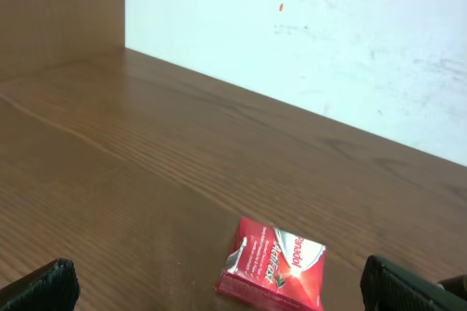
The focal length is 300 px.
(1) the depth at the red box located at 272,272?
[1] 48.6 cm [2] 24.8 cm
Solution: 2
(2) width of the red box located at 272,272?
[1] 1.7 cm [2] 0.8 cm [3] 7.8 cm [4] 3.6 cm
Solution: 3
